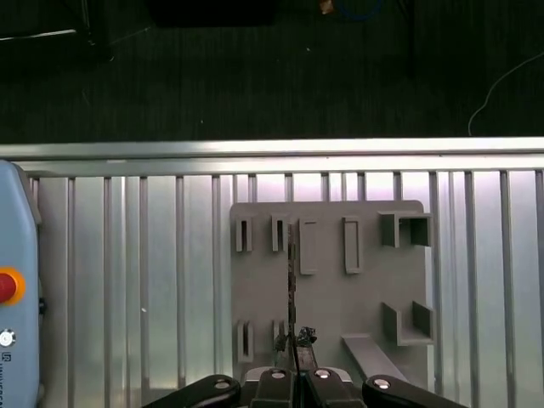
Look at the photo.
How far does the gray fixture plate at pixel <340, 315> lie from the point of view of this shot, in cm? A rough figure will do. roughly 36 cm
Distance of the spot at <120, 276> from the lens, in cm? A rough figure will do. roughly 36 cm
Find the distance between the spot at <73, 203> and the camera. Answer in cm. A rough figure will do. roughly 37 cm
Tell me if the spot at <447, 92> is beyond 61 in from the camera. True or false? false
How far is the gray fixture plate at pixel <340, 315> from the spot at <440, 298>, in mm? roughly 112 mm
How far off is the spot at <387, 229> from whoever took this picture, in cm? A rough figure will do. roughly 34 cm
